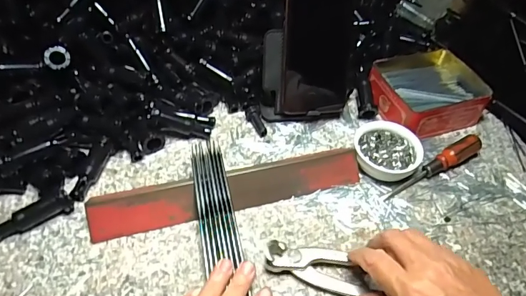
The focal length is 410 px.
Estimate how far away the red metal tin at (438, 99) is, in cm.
51.5
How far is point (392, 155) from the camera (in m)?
0.434
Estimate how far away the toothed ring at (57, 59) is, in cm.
44.4
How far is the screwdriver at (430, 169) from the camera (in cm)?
44.4
